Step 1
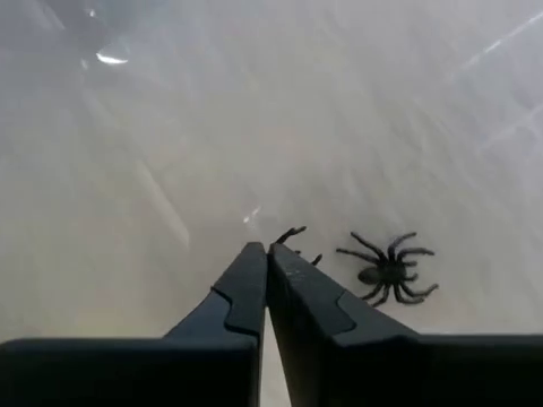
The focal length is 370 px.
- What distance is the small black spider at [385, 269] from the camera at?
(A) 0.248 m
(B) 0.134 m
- B
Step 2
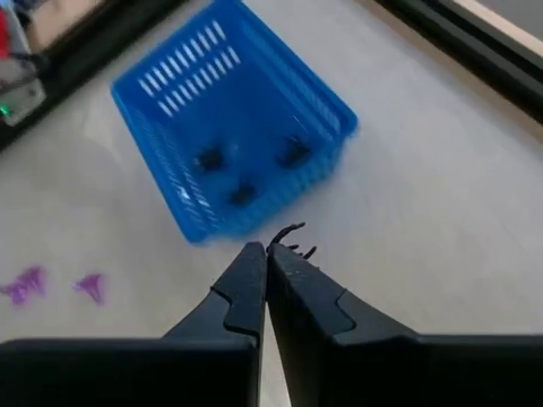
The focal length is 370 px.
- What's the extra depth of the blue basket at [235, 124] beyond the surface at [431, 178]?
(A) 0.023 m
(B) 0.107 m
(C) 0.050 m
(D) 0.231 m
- C
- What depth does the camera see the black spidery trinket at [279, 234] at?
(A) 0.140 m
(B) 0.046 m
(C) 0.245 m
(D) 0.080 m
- C
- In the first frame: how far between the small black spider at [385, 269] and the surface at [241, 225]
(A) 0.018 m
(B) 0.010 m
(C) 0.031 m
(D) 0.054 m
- D
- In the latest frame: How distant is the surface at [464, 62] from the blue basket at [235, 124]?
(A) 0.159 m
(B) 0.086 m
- A
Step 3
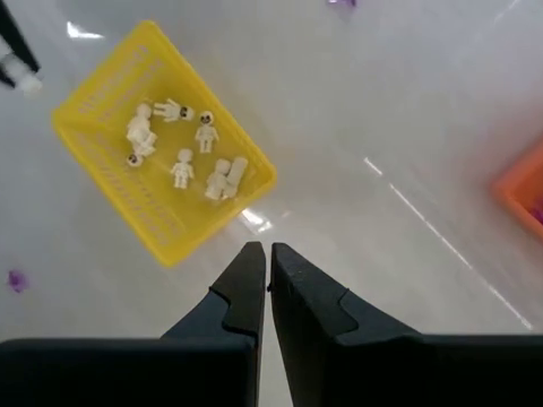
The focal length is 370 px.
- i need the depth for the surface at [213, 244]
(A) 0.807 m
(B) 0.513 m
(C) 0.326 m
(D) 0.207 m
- C
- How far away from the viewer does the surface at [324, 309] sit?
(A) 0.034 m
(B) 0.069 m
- B
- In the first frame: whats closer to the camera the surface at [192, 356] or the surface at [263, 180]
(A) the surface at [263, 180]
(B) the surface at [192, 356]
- B
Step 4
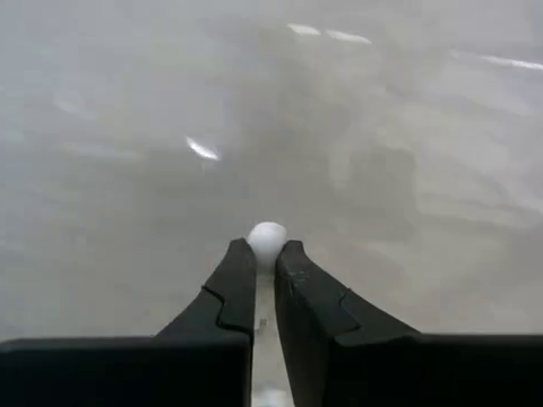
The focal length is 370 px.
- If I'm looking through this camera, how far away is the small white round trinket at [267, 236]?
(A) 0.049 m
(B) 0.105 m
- B
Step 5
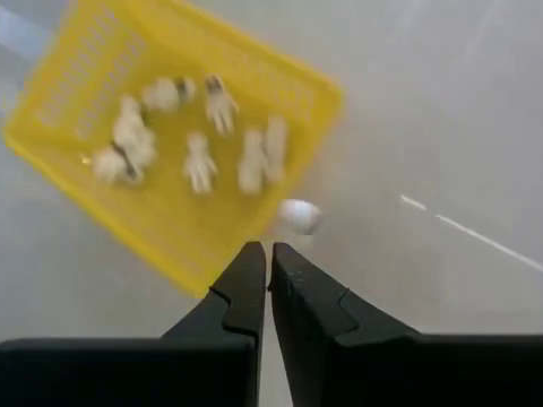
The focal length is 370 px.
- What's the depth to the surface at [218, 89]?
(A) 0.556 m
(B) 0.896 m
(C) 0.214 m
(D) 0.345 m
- C
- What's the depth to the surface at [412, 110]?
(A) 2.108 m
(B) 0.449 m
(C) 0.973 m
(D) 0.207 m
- D
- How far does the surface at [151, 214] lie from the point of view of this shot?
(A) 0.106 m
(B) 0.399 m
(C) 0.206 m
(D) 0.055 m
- C
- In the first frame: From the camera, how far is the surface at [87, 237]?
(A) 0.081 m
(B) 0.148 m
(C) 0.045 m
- B
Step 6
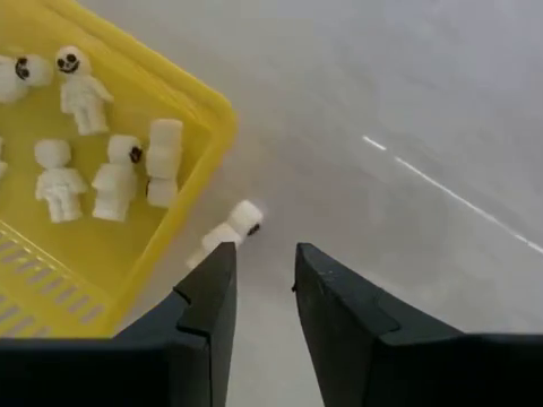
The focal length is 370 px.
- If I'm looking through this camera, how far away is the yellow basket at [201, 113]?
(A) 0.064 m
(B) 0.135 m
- B
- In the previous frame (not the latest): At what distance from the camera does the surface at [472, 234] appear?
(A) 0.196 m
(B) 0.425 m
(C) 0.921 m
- A
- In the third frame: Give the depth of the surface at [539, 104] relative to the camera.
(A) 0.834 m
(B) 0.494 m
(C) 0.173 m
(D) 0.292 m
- D
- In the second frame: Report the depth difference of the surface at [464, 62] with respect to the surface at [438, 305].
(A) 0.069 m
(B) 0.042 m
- B
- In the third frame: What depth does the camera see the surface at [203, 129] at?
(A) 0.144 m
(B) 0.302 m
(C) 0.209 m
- B
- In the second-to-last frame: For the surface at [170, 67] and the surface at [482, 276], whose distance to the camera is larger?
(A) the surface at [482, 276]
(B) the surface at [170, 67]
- B
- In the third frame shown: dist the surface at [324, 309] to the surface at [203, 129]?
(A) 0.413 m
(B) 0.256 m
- B
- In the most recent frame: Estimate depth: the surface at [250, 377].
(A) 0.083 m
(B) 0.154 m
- B
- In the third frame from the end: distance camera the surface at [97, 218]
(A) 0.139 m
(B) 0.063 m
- A
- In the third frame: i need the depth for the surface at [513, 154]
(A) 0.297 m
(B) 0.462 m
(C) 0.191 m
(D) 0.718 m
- A
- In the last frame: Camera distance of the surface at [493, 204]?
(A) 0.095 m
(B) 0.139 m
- B
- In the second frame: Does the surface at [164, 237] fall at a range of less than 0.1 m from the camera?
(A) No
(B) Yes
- A
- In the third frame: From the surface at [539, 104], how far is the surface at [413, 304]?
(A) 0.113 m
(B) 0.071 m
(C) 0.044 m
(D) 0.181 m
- D
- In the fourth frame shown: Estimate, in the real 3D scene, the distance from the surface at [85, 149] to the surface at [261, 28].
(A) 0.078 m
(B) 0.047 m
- A
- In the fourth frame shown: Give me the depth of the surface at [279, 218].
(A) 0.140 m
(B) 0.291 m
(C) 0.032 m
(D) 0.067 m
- A
